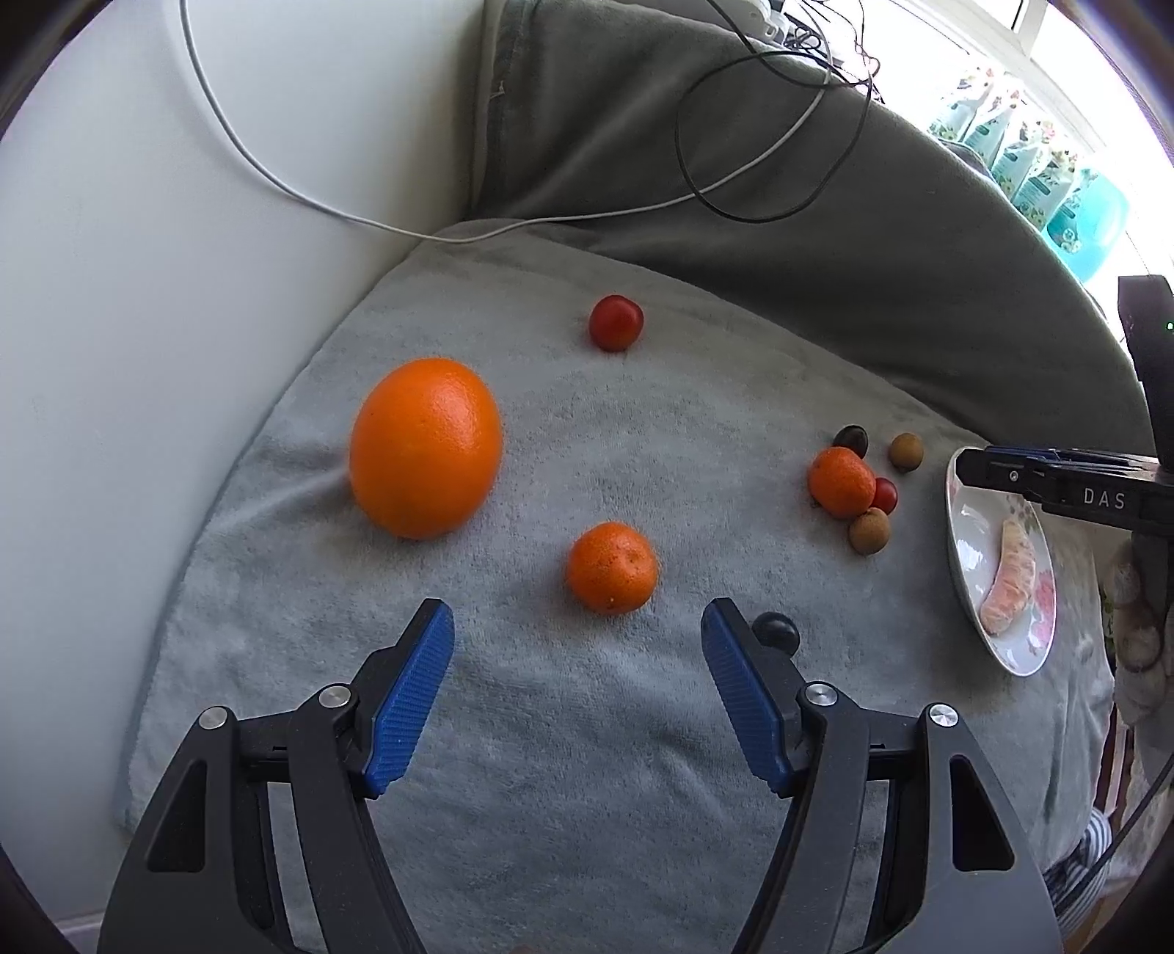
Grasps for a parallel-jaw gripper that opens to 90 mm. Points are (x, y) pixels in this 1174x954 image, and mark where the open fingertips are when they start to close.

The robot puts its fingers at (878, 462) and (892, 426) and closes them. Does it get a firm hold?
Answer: No

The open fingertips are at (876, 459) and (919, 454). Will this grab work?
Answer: Yes

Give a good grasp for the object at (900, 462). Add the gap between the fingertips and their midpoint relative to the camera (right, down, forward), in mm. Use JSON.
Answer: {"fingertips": [[893, 426], [901, 492]], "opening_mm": 60, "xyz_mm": [222, -21, 256]}

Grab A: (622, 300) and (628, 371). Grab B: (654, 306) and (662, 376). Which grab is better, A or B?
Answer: A

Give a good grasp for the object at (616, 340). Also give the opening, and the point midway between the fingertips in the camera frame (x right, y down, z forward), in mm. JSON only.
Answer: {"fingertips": [[556, 316], [669, 346]], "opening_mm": 70, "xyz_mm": [21, -92, 255]}

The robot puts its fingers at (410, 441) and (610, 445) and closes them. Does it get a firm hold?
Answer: No

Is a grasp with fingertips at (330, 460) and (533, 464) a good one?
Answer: Yes

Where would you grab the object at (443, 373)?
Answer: [[329, 481], [528, 433]]

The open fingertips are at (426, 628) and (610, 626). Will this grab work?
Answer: No

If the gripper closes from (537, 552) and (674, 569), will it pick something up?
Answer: Yes

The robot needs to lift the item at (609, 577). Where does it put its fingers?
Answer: [[554, 531], [665, 617]]

